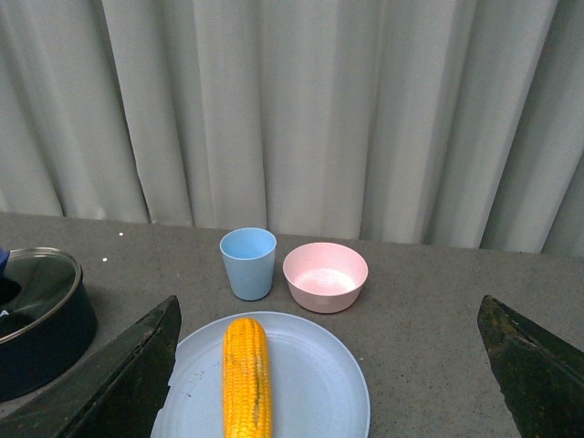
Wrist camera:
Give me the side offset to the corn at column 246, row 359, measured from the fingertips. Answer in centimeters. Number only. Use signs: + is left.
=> 5.5
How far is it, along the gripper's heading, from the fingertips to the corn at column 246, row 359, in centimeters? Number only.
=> 17.2
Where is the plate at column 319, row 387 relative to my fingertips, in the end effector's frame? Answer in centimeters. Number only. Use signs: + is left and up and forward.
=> (-2.1, -28.0, 17.4)
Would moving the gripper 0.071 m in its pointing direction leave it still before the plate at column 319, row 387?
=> Yes.
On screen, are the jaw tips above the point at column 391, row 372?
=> Yes.
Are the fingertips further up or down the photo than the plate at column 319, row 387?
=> Up.
